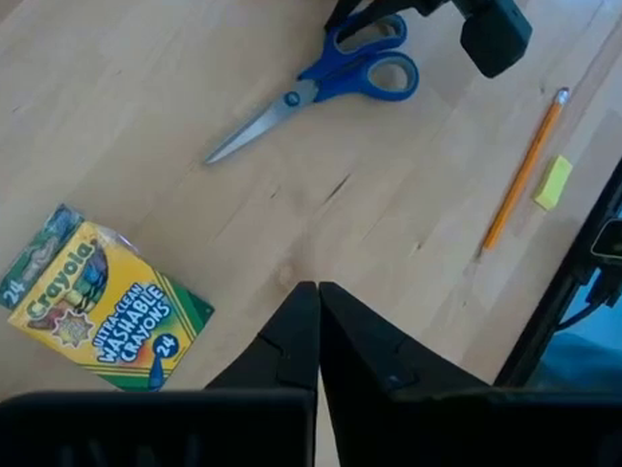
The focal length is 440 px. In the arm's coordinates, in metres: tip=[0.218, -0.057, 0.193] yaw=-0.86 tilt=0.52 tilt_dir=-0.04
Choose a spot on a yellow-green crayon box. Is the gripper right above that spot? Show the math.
Yellow-green crayon box: at (95, 303)
Going straight down, the gripper lands at: (183, 264)
Gap right in the picture ≈ -0.055 m
Gap up in the picture ≈ -0.020 m
Picture right, in the arm's axes = (cos(yaw), sin(yaw)) = (cos(-0.86), sin(-0.86)) = (0.652, -0.758)
Picture up, in the arm's axes = (-sin(yaw), cos(yaw)) = (0.758, 0.652)
Move = gap right × picture right + gap up × picture up = -0.055 × (0.652, -0.758) + (-0.020) × (0.758, 0.652) = (-0.051, 0.029) m
Target = tip + move = (0.218, -0.057) + (-0.051, 0.029) = (0.167, -0.028) m
Distance to move = √((-0.051)² + 0.029²) = 0.059 m
Lined up (within 0.02 m)? 0.059 ≥ 0.02, so no
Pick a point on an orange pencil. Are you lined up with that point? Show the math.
Orange pencil: at (562, 95)
Going straight down, the gripper lands at: (183, 264)
Gap right in the picture ≈ 0.352 m
Gap up in the picture ≈ 0.151 m
Picture right, in the arm's axes = (cos(yaw), sin(yaw)) = (cos(-0.86), sin(-0.86)) = (0.652, -0.758)
Picture up, in the arm's axes = (-sin(yaw), cos(yaw)) = (0.758, 0.652)
Move = gap right × picture right + gap up × picture up = 0.352 × (0.652, -0.758) + 0.151 × (0.758, 0.652) = (0.344, -0.168) m
Target = tip + move = (0.218, -0.057) + (0.344, -0.168) = (0.562, -0.225) m
Distance to move = √(0.344² + (-0.168)²) = 0.383 m
Lined up (within 0.02 m)? 0.383 ≥ 0.02, so no
